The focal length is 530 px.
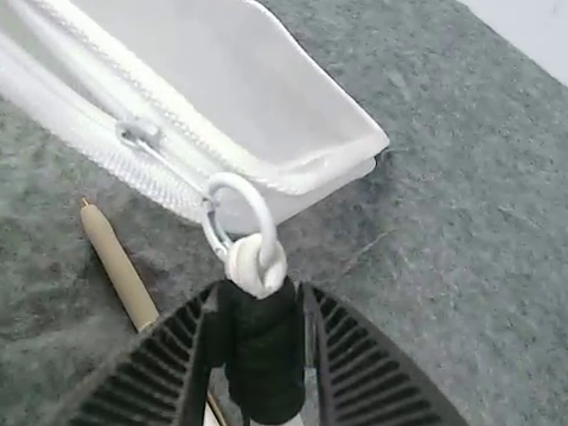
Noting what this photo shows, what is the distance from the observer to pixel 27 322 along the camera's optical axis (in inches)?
8.59

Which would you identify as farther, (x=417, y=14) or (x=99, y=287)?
(x=417, y=14)

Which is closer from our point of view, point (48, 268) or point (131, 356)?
point (131, 356)

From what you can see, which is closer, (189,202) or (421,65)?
(189,202)

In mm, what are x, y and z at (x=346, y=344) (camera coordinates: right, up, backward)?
(12, -25, -104)

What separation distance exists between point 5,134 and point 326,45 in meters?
0.23

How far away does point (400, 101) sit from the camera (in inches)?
14.75

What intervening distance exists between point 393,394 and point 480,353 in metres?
0.18

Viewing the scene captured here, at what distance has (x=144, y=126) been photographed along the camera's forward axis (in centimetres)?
12.7

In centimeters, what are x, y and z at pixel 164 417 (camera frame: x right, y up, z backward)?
(-1.9, -3.2, -8.6)

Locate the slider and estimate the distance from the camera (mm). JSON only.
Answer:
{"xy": [141, 134], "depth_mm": 128}

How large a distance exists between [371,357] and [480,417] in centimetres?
17.3

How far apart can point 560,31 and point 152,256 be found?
0.36 meters

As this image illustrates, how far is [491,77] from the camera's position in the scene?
15.87 inches

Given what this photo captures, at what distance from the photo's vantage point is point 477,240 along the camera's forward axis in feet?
0.95

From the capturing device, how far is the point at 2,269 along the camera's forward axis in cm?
22.5

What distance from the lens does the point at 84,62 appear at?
12.8cm

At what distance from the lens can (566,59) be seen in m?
0.42
